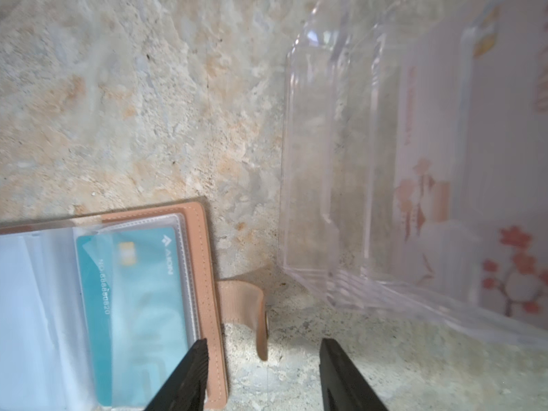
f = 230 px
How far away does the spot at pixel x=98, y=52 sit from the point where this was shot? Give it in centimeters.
12.9 cm
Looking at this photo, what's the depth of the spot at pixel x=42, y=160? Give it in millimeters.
130 mm
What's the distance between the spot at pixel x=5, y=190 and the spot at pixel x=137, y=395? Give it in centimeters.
13.7 cm
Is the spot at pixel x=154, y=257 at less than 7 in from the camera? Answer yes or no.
Yes
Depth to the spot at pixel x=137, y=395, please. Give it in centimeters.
12.5 cm
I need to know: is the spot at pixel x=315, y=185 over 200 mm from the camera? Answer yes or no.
No
